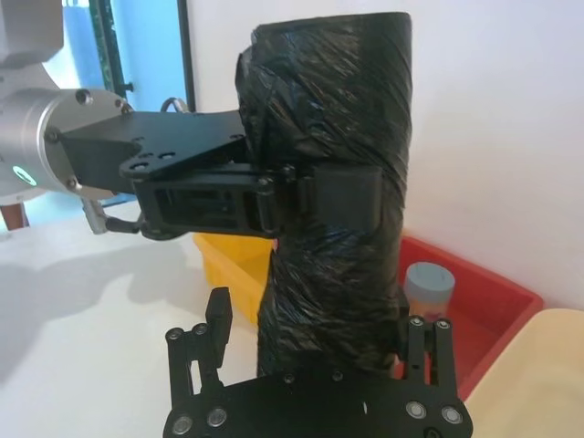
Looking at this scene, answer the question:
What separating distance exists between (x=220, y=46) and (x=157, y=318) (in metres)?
0.590

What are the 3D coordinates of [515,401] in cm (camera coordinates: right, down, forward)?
(20.7, 17.1, 33.1)

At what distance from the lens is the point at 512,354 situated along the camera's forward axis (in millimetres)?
305

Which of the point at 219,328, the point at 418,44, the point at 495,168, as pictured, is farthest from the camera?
the point at 418,44

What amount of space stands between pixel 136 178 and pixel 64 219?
0.612m

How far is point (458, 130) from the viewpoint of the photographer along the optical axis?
406 millimetres

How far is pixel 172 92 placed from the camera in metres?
1.003

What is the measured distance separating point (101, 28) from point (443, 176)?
1285mm

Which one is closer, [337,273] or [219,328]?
[337,273]

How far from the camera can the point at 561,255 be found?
1.172ft

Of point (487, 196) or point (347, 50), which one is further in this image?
point (487, 196)

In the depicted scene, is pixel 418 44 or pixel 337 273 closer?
pixel 337 273

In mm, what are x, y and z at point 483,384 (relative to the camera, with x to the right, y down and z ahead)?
(142, 124, 267)

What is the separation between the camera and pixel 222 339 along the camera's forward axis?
0.145 meters

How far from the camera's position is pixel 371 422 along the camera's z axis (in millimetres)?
97

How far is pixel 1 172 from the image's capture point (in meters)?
0.190

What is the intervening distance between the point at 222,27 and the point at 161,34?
33.0cm

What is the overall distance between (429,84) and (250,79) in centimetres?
37.2

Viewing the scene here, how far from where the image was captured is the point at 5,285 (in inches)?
18.84

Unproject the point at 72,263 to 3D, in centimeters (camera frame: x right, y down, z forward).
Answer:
(-32.1, 6.4, 51.6)

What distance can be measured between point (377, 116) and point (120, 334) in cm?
40.9

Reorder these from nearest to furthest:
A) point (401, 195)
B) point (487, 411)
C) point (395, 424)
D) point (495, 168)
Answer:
point (395, 424), point (401, 195), point (487, 411), point (495, 168)

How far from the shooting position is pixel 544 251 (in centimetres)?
36.8
